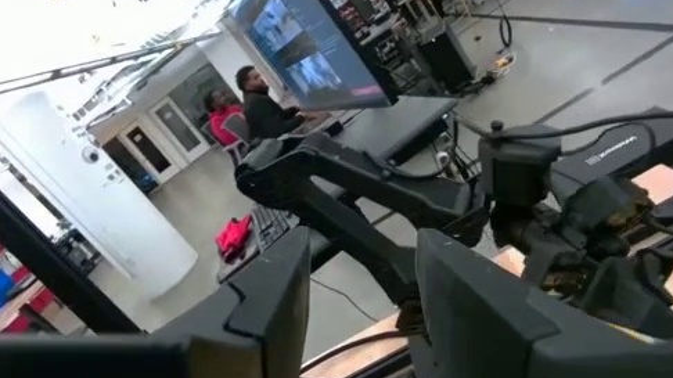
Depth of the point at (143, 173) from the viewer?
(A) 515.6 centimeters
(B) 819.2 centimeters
(A)

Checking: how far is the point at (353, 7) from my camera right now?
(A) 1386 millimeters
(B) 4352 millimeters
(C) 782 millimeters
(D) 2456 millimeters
(B)

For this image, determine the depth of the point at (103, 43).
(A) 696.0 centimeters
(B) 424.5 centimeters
(B)

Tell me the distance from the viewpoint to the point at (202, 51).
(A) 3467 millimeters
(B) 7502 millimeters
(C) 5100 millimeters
(C)

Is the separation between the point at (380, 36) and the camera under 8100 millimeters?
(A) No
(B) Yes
(B)

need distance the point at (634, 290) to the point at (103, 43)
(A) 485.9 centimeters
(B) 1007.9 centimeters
(A)

